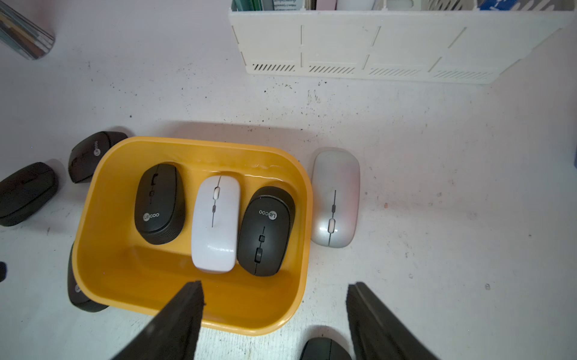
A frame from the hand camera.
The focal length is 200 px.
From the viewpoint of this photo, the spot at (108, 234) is 0.248 meters away.
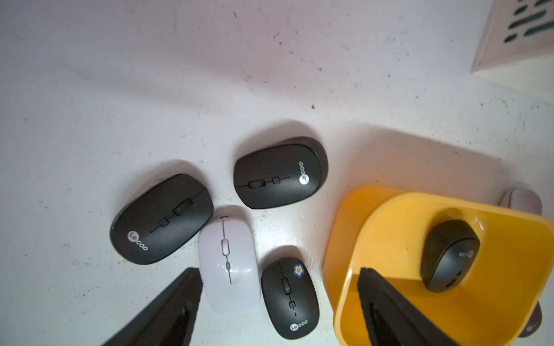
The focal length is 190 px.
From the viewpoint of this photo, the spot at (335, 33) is 0.192 meters away.
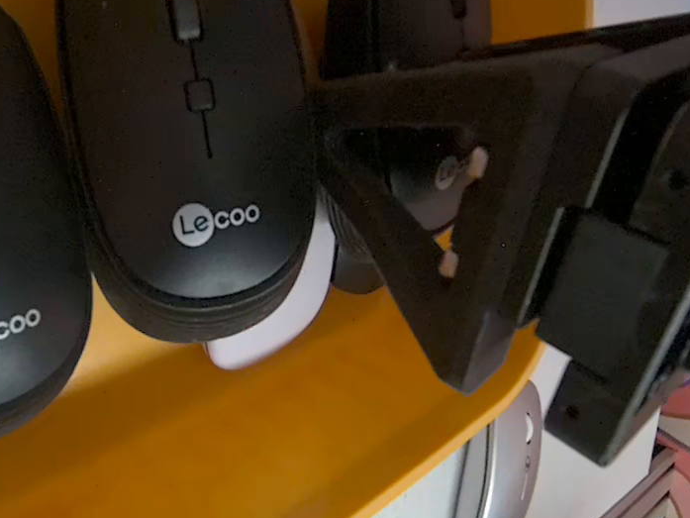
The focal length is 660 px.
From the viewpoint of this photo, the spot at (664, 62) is 0.135 meters away.
